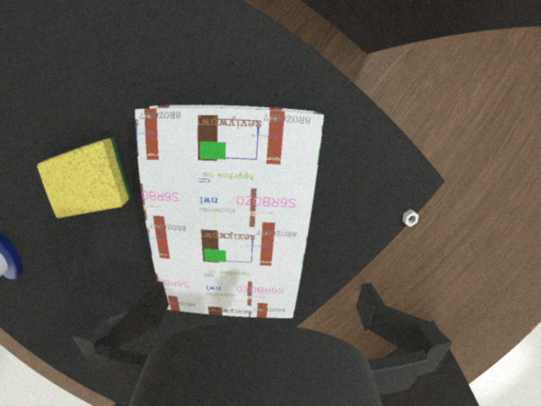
Between the nut located at (x=412, y=220) and point (x=418, y=300), what's the distance (cm)?
159.7 centimeters.
Range to the sponge located at (x=85, y=179) (cm)?
22.3 centimeters.
which one is more distant point (x=134, y=44) or the nut located at (x=412, y=220)
The nut located at (x=412, y=220).
How much distance lies between point (x=319, y=85) and the book located at (x=228, y=204), point to point (cm)?
13.4 centimeters.
At what distance from the camera does point (x=386, y=292) appear (cm)?
143.4 centimeters.
What is the depth value of point (x=113, y=285) (cm)?
31.4 centimeters.
what depth is the book located at (x=228, y=204) at
Give it in cm.
23.1 centimeters.
Which one's further back, point (x=73, y=162) or point (x=418, y=300)?
Point (x=418, y=300).
